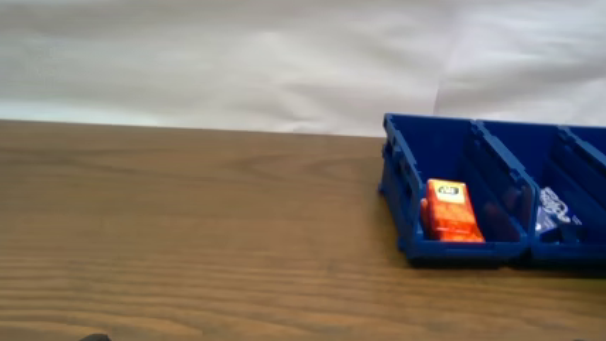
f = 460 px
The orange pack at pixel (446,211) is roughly 43 millimetres across.
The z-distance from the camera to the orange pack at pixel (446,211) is 396 millimetres.
